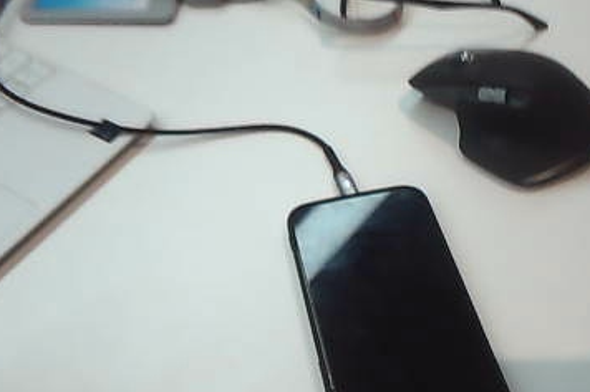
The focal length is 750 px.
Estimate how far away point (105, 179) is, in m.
0.45
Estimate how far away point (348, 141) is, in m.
0.47
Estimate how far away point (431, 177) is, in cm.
44.6
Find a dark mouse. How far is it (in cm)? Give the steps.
Location: (532, 126)
Endpoints: (472, 50), (566, 174)
Apparent span = √((566 − 472)² + (174 − 50)²) = 156 px
Real span ≈ 9.6 cm
Depth = focal length × real span ÷ apparent span = 750 × 9.6 ÷ 156 = 46.2 cm
